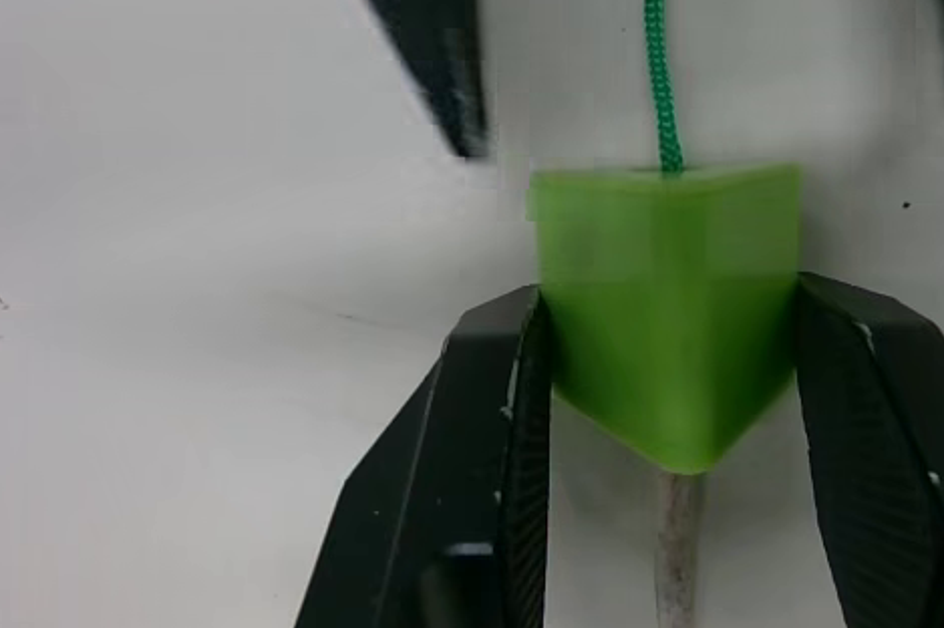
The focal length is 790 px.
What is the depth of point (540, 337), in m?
0.086
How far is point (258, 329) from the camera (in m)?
0.102
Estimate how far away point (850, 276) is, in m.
0.097
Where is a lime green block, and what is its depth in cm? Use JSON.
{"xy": [665, 308], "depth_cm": 8.1}
